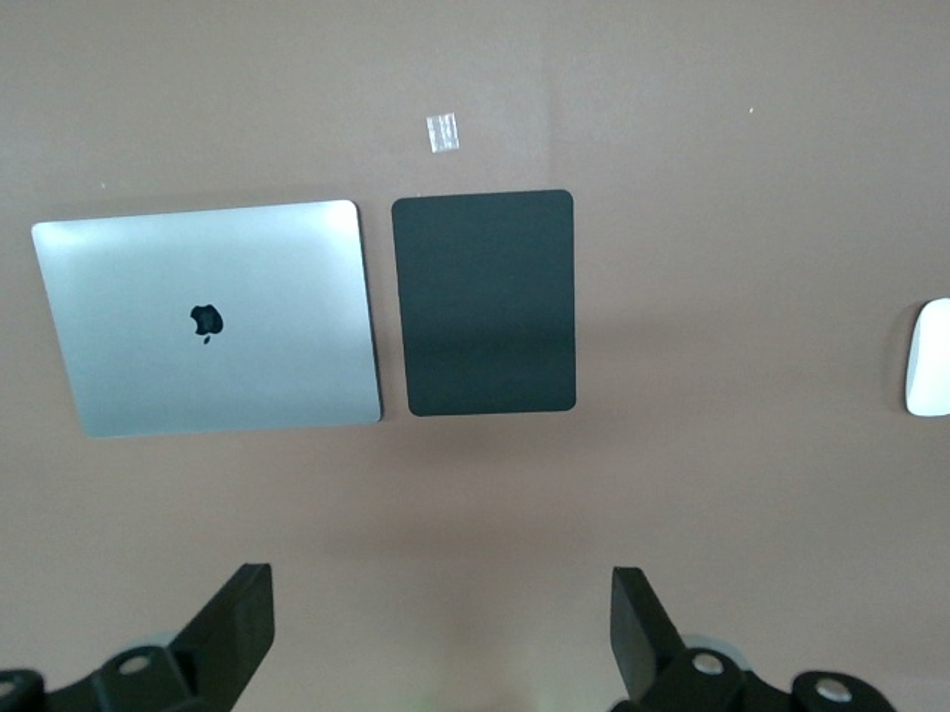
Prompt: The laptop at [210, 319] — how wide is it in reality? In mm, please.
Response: Around 210 millimetres

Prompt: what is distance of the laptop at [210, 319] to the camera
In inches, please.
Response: Around 21.2 inches

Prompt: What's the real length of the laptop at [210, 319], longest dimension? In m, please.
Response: Around 0.306 metres

